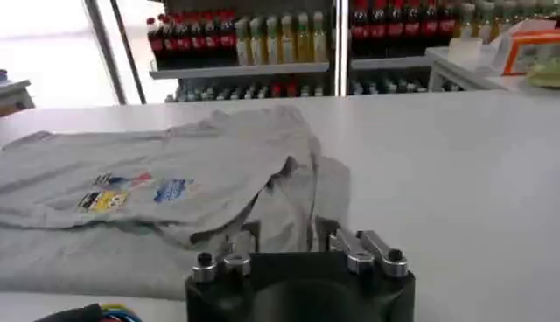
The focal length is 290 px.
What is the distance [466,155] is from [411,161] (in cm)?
8.1

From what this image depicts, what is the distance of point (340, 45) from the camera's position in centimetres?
120.8

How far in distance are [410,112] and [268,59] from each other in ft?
3.188

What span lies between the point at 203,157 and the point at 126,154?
0.140 meters

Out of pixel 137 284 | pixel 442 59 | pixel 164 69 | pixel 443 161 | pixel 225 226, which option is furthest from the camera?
pixel 164 69

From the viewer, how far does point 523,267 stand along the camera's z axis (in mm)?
242

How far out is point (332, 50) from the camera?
50.63 inches

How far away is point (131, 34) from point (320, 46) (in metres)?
1.440

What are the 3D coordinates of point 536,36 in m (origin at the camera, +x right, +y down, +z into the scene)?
(0.610, -0.313, 0.691)

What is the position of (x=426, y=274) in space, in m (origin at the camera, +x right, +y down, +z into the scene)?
(0.121, 0.091, 0.243)

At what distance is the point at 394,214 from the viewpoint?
307 millimetres

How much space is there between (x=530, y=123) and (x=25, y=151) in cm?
87.8

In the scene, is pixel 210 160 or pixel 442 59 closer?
pixel 210 160

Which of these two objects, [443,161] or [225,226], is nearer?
[225,226]

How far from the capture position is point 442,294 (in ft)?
0.743

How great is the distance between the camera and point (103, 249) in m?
0.292

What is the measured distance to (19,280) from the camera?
266 mm

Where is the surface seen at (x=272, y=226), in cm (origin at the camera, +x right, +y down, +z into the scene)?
(-1.1, 5.9, 29.0)

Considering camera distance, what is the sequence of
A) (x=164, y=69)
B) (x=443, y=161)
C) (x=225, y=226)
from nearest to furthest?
(x=225, y=226), (x=443, y=161), (x=164, y=69)

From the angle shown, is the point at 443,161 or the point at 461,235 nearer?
the point at 461,235

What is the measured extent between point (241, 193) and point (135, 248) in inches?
4.91

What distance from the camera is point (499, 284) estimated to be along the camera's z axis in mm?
230

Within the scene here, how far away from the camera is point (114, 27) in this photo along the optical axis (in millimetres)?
1988
